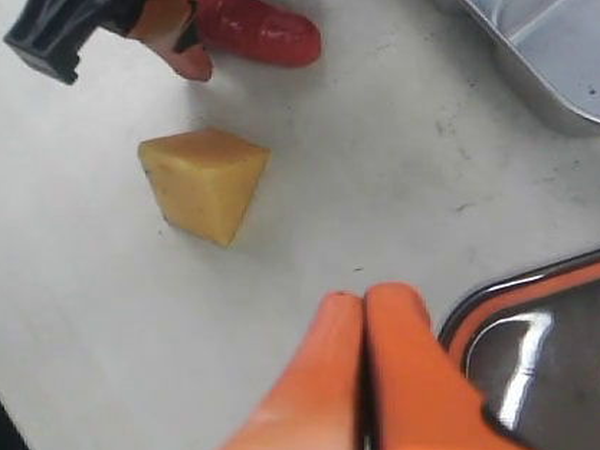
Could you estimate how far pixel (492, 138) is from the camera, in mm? 335 mm
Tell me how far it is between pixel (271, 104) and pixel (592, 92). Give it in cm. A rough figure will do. 16 cm
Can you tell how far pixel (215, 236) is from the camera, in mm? 325 mm
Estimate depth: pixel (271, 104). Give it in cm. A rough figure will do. 35 cm
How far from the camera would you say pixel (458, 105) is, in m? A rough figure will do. 0.34 m
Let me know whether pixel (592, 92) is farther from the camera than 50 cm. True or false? false
